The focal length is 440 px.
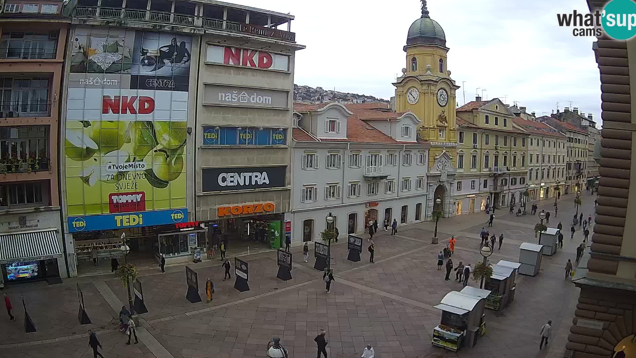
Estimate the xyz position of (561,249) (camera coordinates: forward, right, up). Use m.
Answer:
(38.86, 21.61, -6.24)

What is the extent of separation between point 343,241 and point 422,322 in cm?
1812

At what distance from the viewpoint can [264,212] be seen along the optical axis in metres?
34.8

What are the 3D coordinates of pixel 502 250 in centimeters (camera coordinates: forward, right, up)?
(3777, 1591, -614)

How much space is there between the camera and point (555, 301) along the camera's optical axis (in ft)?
82.8

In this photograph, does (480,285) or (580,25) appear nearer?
(580,25)

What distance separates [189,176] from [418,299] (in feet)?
57.9

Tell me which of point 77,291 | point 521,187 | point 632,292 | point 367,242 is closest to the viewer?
point 632,292

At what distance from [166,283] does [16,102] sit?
14.4 meters

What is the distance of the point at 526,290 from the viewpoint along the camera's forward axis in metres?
27.1

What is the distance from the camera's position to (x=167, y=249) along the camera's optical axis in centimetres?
3069

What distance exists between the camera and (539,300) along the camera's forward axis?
83.1ft

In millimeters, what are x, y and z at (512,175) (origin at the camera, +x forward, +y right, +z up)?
(65888, 29212, 545)

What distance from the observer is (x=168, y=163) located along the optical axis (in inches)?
1203

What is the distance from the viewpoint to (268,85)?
112 ft

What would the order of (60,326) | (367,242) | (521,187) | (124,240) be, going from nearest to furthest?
(60,326) < (124,240) < (367,242) < (521,187)

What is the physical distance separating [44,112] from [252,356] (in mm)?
20585

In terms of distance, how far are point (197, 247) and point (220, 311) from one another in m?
10.0

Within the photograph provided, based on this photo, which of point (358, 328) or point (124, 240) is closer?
point (358, 328)

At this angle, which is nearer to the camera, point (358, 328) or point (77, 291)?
point (358, 328)

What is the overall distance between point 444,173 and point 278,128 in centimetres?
2529

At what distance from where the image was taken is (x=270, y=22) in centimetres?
3467

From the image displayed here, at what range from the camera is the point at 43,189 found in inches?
1091
